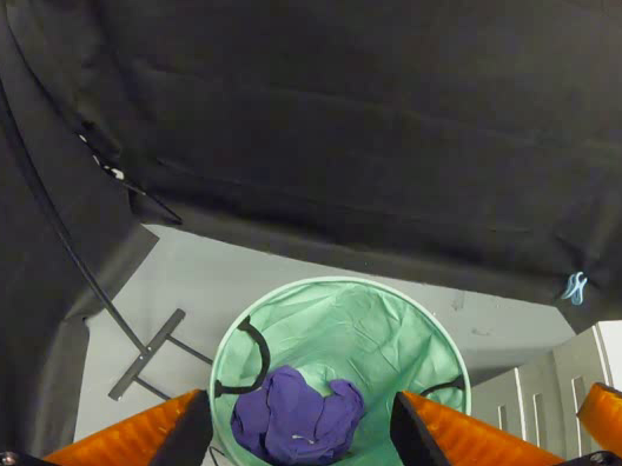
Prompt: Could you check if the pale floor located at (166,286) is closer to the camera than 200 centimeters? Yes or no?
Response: Yes.

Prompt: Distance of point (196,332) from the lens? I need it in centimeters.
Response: 95.4 centimeters.

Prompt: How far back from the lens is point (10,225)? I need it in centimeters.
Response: 64.3 centimeters.

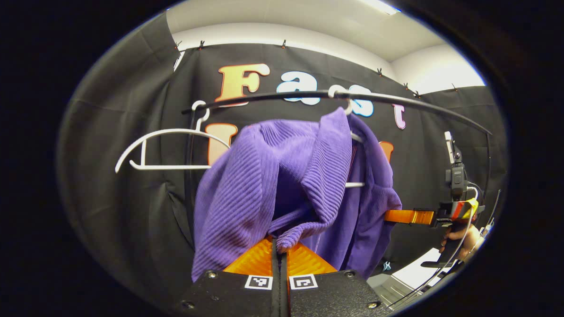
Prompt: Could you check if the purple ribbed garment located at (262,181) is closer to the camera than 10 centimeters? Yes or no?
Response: No.

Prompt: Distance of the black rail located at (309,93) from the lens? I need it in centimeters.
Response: 24.7 centimeters.

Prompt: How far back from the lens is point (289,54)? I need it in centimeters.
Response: 73.6 centimeters.

